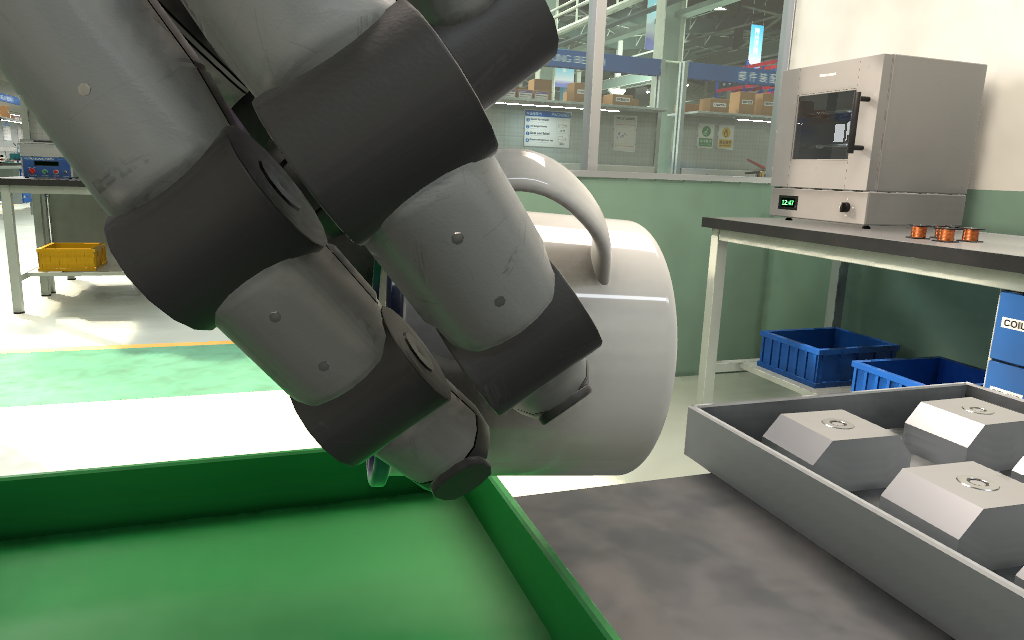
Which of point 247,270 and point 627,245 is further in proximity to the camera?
point 627,245

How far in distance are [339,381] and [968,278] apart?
2.14m

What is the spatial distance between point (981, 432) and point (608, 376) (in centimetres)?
29.8

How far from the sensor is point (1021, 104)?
8.097 feet

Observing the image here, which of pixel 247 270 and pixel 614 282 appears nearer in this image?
pixel 247 270

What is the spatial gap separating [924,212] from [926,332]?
561 millimetres

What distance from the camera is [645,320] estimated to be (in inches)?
7.59

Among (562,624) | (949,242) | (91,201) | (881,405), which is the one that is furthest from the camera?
(91,201)

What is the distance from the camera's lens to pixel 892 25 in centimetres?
295.4

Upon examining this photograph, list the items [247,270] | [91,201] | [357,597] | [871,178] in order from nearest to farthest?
[247,270]
[357,597]
[871,178]
[91,201]

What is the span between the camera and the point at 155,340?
4031 mm

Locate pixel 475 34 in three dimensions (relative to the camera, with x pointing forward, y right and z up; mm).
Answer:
(161, -8, 64)

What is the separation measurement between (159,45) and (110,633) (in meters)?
0.20

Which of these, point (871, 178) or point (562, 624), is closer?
point (562, 624)

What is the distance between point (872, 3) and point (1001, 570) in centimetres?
338.6

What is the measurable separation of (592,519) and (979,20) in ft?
10.01

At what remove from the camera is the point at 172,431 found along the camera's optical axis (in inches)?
106.18

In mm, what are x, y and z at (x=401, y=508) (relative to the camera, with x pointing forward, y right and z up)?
(324, -50, -85)

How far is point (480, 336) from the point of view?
0.13 m

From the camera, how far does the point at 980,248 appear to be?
1.89 m

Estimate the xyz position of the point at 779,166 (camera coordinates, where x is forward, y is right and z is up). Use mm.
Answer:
(2844, 1061, 609)

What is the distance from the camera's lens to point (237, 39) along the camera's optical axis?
107 millimetres

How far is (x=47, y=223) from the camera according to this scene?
17.005 ft
